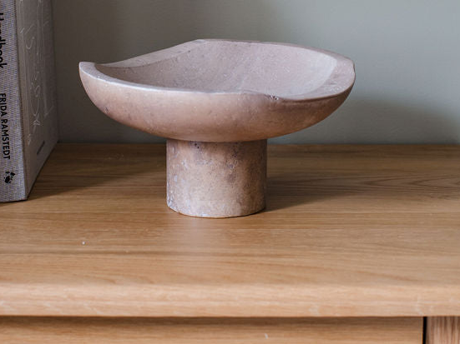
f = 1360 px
Roughly how far is the stone bowl on pedestal located at 219,112 from the grey book located at 16,22 in the actual scene? -> about 6.3 inches
How far off is the stone bowl on pedestal located at 219,112 from whoever took this picture? -> about 33.5 inches
The stone bowl on pedestal located at 219,112, length end to end? -> about 6.5 inches
